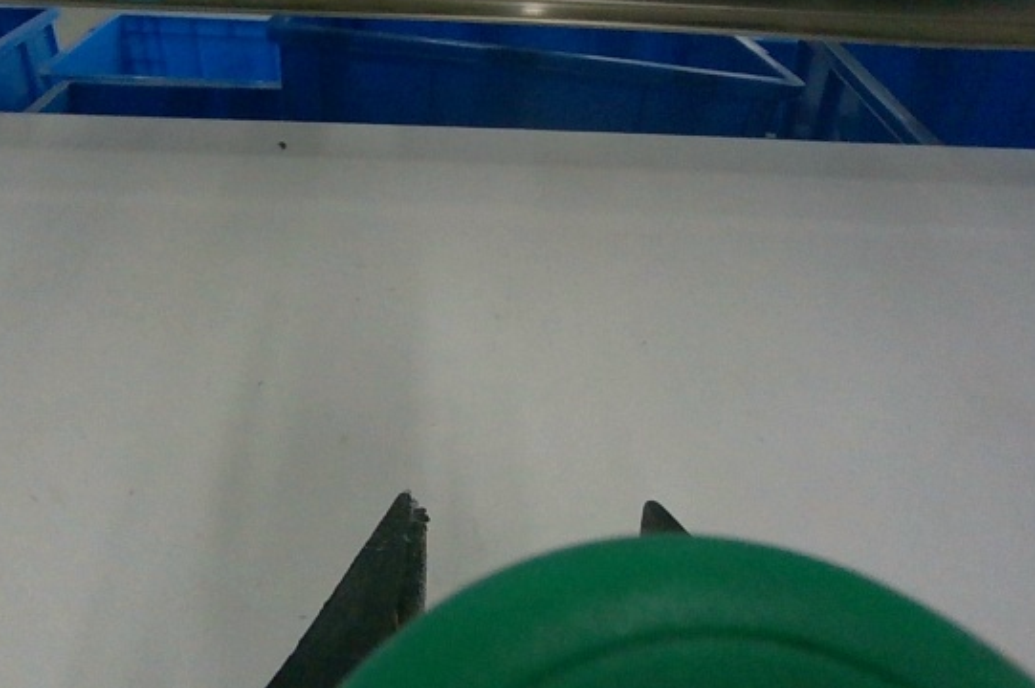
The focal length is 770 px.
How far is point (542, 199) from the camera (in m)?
0.400
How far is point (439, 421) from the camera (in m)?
0.299
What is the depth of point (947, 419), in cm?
31.2
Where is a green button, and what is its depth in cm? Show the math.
Pixel: (672, 677)
Edge pixels: (364, 661), (1009, 661)
Size in pixels = 1009 - 364 = 645 px
Actual size ~ 4.9 cm
Depth = focal length * actual size / size in pixels = 770 * 4.9 / 645 = 5.8 cm
